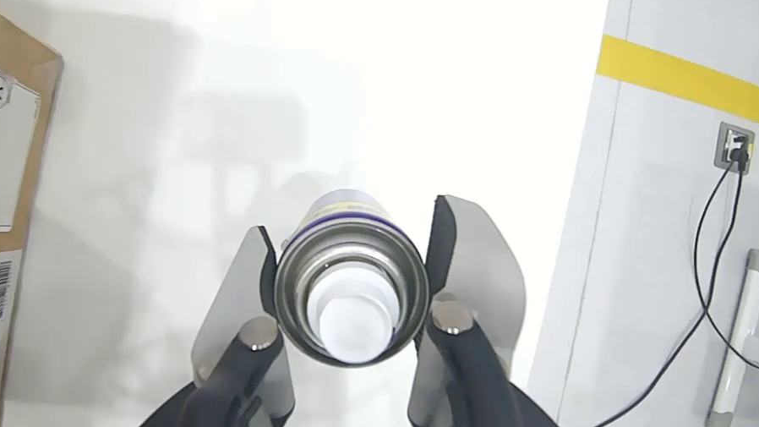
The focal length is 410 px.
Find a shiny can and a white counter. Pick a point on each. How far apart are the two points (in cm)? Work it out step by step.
Shiny can: at (346, 260), depth ≈ 9.9 cm
White counter: at (346, 19), depth ≈ 24.6 cm
Difference in the image plane ≈ 12.9 cm
Depth difference = 24.6 - 9.9 = 14.7 cm
Distance = √(difference in the image plane² + depth difference²) = √(12.9² + 14.7²) = 19.6 cm
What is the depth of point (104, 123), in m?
0.232
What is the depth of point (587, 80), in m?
0.272
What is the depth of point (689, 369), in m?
1.002
